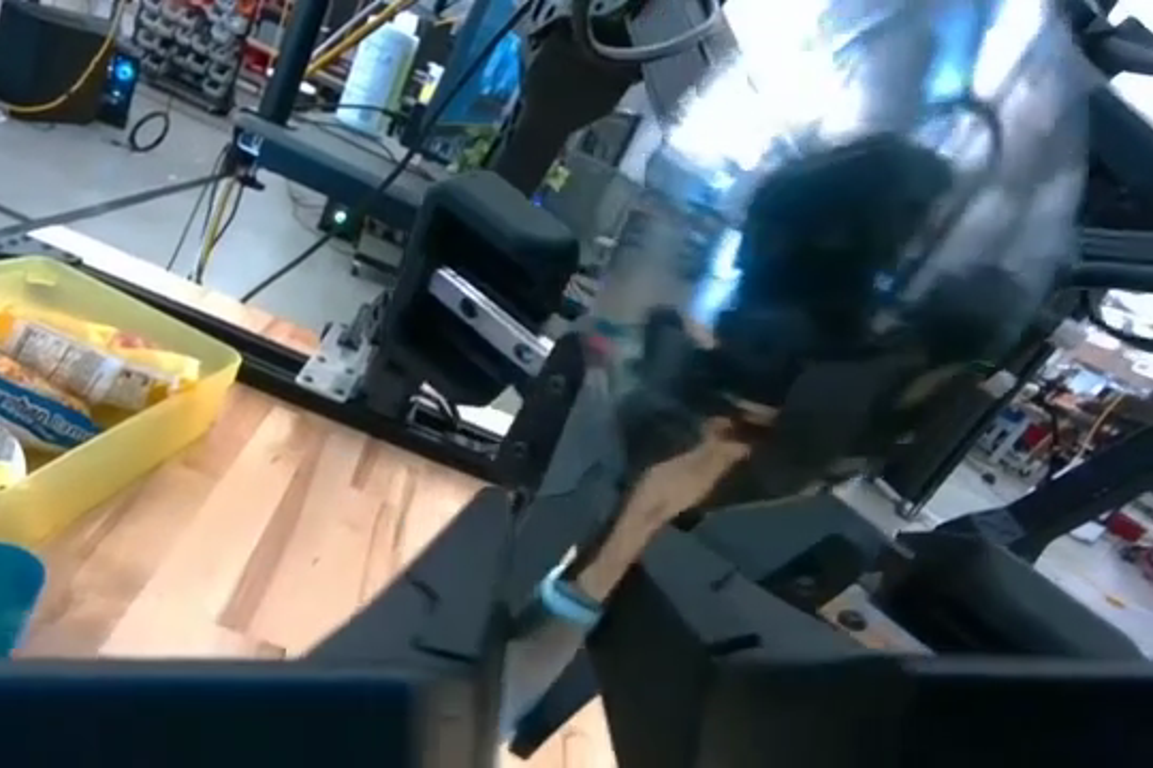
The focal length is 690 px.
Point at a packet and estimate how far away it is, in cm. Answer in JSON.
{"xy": [92, 359], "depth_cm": 42.4}
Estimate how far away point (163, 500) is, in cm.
45.8
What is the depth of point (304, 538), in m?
0.49
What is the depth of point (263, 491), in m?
0.51
